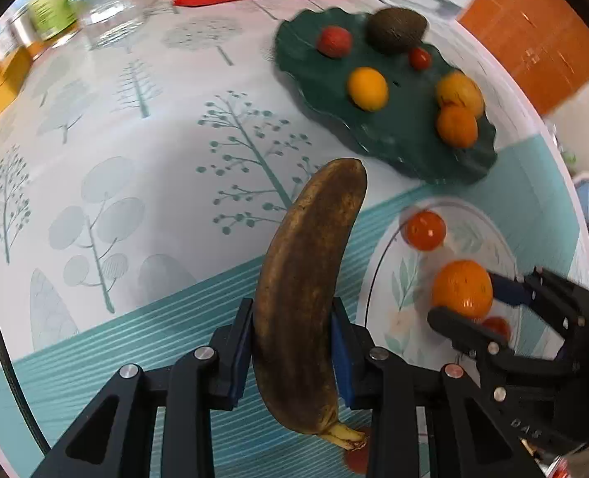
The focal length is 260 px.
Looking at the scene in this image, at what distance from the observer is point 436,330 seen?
133 millimetres

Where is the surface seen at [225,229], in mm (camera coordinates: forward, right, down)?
(145, -40, -6)

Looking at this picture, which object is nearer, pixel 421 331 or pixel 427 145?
pixel 421 331

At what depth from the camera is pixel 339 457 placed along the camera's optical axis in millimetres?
121

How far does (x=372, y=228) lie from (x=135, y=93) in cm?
21.7

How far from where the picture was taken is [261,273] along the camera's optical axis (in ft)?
0.36

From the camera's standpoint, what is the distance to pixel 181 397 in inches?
2.18

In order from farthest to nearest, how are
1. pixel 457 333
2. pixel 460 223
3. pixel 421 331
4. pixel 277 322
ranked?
pixel 460 223
pixel 421 331
pixel 457 333
pixel 277 322

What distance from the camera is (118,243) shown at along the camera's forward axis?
12.9 centimetres

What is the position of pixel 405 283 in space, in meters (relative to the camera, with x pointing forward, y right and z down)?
(0.158, 0.075, 0.029)

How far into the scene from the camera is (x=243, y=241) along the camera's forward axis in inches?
5.72

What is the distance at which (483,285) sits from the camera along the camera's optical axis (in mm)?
122

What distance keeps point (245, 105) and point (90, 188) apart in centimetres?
12.9

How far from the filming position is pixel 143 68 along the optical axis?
0.17 meters

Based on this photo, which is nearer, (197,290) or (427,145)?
(197,290)

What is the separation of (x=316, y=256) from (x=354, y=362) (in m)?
0.05

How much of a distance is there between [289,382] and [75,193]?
18.2 centimetres

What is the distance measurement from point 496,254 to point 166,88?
32.6 centimetres

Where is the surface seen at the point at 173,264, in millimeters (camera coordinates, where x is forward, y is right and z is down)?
(134, -69, 15)

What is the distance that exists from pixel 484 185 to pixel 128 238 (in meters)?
0.31

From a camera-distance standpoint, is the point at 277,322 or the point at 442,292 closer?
the point at 277,322

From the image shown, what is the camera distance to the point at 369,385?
0.07 m

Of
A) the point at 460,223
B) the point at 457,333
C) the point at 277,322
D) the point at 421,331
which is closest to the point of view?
the point at 277,322
